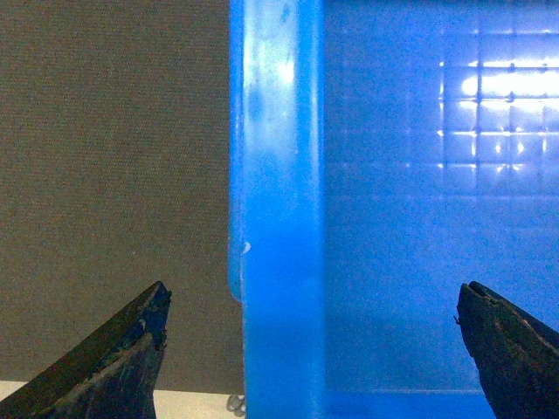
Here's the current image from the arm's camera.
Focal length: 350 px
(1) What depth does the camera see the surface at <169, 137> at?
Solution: approximately 0.23 metres
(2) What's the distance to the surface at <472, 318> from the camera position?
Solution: approximately 0.09 metres
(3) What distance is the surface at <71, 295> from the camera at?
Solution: approximately 0.22 metres
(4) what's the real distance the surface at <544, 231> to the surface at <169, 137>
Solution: approximately 0.25 metres
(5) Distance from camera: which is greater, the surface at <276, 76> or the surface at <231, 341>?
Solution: the surface at <231, 341>
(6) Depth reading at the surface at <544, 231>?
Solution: approximately 0.22 metres
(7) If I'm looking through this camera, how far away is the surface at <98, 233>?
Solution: approximately 0.23 metres
